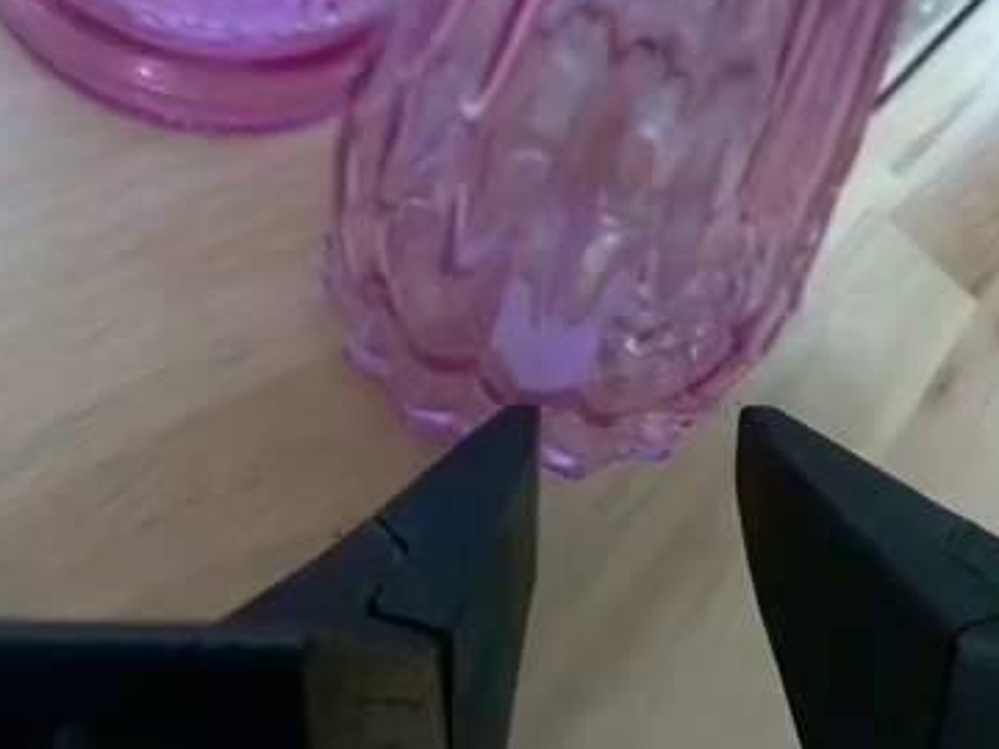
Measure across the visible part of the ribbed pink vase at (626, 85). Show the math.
Physical size ≈ 5.3 cm
Opposite edges: (407, 17), (854, 157)
Size in the image = √((854 - 407)² + (157 - 17)²) = 468 px
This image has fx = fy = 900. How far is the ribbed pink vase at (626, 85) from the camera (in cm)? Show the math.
Distance from the camera = focal length × physical size / size in the image = 900 × 5.3 / 468 = 10.2 cm
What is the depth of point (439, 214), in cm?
10.5
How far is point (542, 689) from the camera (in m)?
0.161
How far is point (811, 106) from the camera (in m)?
0.097
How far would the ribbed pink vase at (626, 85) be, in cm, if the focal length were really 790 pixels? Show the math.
Distance from the camera = focal length × physical size / size in the image = 790 × 5.3 / 468 = 8.9 cm
